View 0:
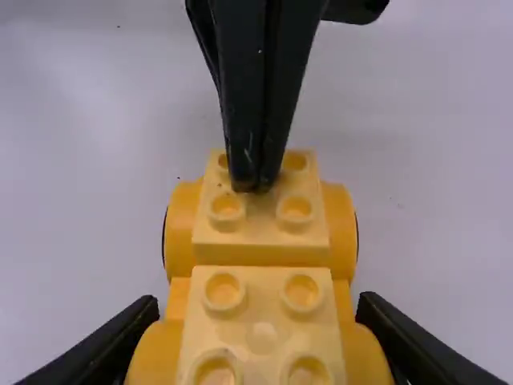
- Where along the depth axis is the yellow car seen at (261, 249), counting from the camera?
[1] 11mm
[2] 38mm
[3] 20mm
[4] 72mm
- 4
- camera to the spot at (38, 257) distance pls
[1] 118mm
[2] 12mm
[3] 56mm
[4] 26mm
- 1
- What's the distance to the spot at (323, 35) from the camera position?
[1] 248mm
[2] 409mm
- 1
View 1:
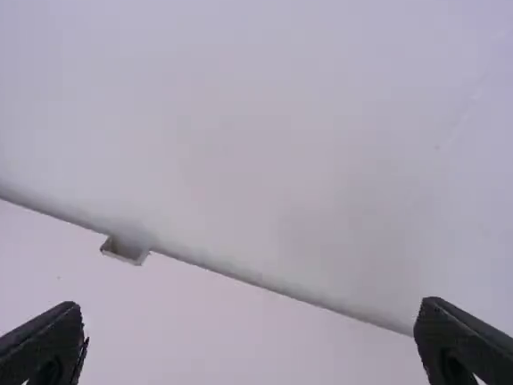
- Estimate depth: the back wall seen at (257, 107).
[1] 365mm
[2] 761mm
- 1
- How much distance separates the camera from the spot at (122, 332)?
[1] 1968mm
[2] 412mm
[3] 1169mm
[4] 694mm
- 2
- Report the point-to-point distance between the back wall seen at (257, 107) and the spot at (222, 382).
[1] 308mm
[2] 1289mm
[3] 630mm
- 1
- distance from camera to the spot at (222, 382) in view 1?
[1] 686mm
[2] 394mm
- 2
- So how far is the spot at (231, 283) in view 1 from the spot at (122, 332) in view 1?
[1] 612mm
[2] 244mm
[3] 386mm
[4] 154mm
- 4
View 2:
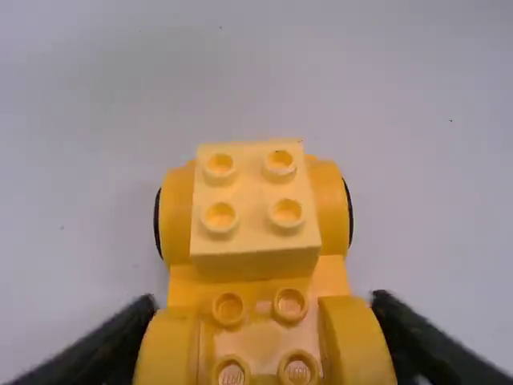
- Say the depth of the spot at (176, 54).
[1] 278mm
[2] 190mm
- 2
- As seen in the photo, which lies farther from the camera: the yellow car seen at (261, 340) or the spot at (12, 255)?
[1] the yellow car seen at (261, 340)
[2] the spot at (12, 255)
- 2
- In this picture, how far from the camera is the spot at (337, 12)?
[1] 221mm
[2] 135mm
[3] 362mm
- 1
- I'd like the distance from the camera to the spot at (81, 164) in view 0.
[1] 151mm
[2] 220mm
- 1
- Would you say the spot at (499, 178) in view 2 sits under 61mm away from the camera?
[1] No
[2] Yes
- 1
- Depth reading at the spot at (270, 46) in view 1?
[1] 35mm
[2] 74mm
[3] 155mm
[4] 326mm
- 4
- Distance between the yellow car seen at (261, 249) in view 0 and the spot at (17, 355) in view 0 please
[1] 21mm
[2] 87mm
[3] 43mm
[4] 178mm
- 2
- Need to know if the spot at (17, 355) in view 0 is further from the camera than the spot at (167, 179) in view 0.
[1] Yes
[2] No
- 2
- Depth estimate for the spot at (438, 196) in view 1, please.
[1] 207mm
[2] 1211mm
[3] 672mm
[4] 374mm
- 4
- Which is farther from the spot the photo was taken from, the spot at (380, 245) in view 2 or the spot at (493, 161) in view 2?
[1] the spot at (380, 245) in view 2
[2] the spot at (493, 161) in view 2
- 2
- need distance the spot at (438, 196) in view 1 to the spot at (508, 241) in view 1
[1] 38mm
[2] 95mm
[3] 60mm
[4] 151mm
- 2
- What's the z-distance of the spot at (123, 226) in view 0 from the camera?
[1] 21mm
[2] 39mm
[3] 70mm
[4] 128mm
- 4
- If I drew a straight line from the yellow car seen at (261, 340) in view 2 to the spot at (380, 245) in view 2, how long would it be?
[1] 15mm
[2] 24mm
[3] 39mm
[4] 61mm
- 4
